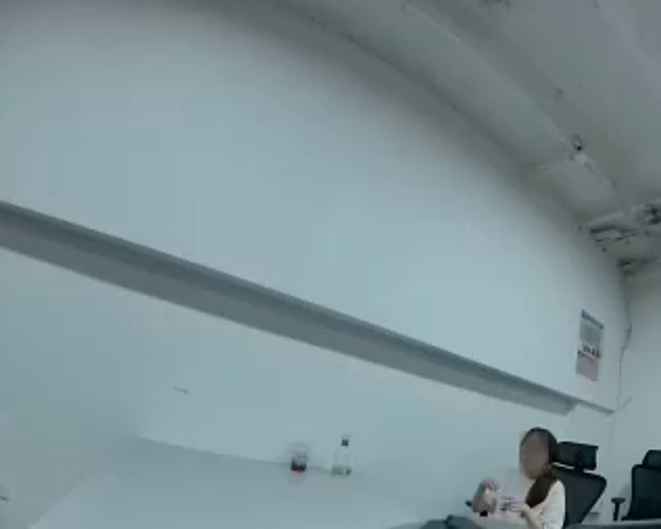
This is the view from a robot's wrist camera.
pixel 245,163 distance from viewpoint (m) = 1.51
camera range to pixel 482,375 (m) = 1.72
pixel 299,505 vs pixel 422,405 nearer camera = pixel 299,505
